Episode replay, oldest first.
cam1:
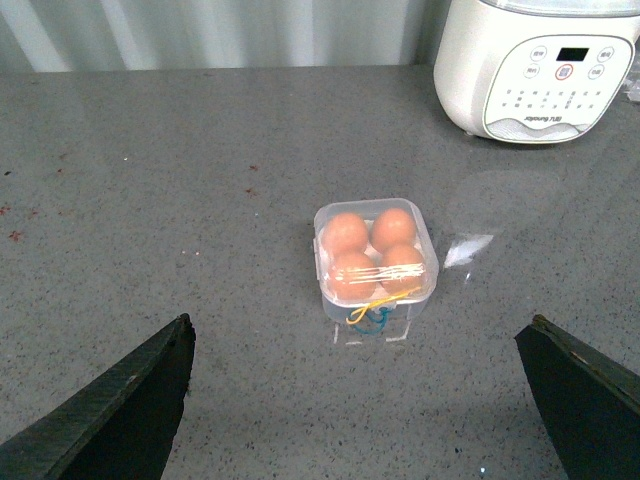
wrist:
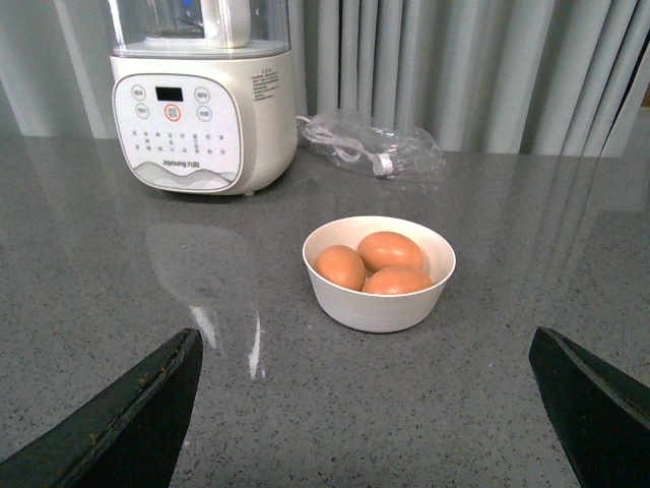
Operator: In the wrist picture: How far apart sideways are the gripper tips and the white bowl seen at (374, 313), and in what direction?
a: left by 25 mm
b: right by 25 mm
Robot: b
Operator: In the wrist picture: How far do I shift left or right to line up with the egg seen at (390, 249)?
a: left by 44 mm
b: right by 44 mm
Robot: b
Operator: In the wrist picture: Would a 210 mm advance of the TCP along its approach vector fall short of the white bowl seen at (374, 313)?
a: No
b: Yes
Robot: a
